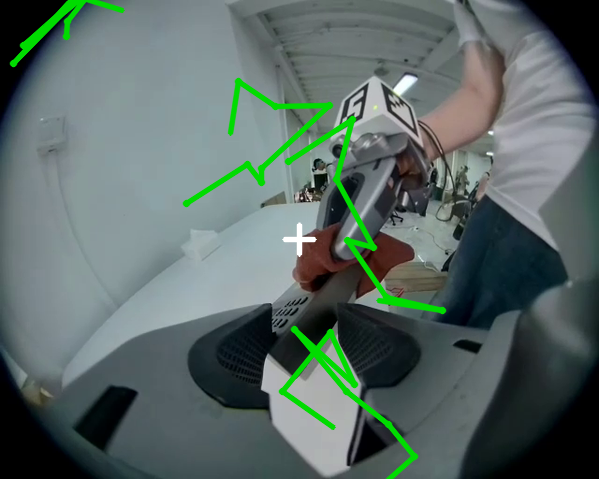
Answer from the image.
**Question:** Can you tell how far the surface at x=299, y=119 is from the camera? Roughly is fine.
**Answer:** 275cm.

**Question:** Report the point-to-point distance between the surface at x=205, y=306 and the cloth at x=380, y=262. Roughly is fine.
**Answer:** 30cm.

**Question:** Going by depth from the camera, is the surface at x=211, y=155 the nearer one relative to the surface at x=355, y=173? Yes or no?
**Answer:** No.

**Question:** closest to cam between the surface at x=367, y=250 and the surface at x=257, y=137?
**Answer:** The surface at x=367, y=250.

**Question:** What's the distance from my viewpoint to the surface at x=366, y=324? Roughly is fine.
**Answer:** 7cm.

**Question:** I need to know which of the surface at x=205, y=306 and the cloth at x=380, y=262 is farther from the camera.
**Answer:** The surface at x=205, y=306.

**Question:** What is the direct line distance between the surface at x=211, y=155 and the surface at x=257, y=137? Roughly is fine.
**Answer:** 58cm.

